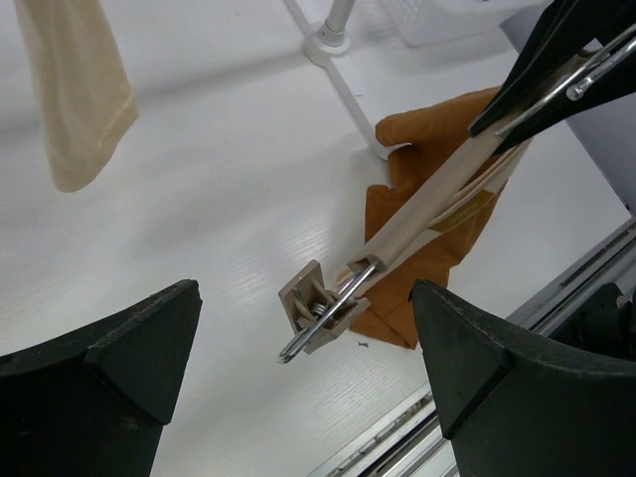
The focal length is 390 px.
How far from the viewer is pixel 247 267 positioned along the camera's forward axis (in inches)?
15.64

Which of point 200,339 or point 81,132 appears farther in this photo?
point 200,339

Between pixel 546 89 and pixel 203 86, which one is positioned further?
pixel 203 86

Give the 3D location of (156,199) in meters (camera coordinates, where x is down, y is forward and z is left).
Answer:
(-0.045, 0.388, 0.165)

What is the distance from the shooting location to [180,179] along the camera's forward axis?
1.322 feet

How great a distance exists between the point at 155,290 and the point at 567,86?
1.132 feet

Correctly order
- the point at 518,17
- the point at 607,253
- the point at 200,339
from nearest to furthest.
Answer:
the point at 200,339 < the point at 607,253 < the point at 518,17

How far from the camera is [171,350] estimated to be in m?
0.123

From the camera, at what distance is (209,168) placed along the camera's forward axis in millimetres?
417

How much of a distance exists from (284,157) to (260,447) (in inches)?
11.90

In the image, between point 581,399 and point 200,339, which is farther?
point 200,339

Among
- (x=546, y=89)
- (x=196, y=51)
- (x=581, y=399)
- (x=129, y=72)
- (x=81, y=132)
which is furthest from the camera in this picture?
(x=196, y=51)

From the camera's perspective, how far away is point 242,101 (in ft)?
1.496

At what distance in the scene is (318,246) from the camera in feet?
1.409

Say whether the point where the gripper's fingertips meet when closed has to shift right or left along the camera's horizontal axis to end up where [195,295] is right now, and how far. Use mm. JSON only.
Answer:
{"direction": "left", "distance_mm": 42}

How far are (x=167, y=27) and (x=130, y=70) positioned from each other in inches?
3.06

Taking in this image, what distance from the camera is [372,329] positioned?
415 millimetres

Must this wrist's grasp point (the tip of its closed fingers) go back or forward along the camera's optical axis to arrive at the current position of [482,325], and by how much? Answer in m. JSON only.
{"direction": "back", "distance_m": 0.055}

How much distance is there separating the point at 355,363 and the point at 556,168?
45.9 centimetres

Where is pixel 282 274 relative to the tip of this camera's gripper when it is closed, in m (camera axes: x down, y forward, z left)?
(0.016, 0.257, 0.034)

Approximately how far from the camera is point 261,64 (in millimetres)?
482

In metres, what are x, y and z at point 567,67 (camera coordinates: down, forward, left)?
(-0.080, 0.174, -0.112)

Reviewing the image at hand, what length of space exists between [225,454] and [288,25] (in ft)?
1.675

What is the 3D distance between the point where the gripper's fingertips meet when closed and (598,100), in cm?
14.8

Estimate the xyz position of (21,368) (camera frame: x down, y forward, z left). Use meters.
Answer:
(0.022, 0.069, 0.054)

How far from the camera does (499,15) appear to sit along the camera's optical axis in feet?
1.858

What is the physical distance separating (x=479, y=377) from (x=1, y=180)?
425 millimetres
